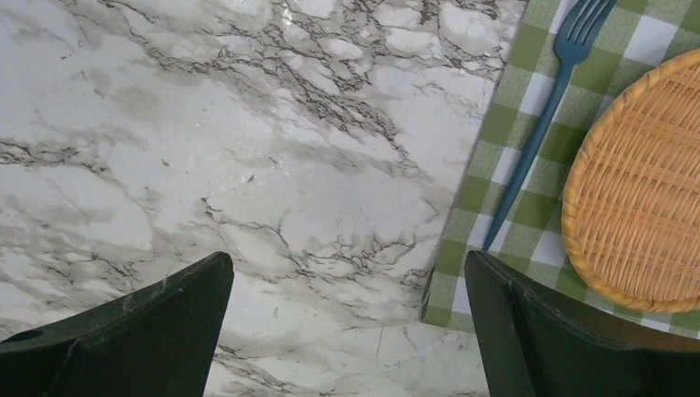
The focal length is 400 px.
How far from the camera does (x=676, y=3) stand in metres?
0.227

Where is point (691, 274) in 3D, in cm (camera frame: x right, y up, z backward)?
(24.2, -5.4, -26.7)

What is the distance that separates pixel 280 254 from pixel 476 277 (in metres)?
0.177

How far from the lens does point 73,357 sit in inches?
2.70

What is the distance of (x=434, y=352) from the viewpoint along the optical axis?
311 millimetres

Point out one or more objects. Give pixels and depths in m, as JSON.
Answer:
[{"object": "cloth", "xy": [501, 168], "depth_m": 0.260}]

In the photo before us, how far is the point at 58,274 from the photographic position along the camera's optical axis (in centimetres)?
29.2

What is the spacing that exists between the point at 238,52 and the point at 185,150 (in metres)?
0.071

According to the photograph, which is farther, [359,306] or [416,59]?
[359,306]

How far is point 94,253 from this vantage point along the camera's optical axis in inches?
11.26

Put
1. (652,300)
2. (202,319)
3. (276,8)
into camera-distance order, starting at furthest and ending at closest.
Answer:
1. (652,300)
2. (276,8)
3. (202,319)

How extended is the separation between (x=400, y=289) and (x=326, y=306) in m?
0.057

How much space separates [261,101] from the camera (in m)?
0.251

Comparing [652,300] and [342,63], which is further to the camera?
[652,300]

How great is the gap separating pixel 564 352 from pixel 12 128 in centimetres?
32.1

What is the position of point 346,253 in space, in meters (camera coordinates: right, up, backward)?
(-0.002, -0.039, -0.284)

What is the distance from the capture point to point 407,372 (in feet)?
1.043

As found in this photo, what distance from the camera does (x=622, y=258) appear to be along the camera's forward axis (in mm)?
264
